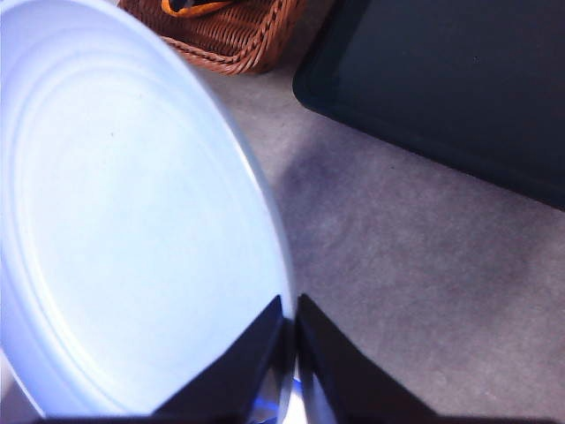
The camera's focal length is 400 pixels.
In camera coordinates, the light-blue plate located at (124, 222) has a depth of 16 cm.
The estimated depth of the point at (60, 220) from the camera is 19 cm.
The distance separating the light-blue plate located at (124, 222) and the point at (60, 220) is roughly 5 cm.
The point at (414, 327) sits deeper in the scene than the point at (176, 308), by 12 cm.
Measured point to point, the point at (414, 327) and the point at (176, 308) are 18 cm apart.
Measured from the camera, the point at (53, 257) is 20 cm away.
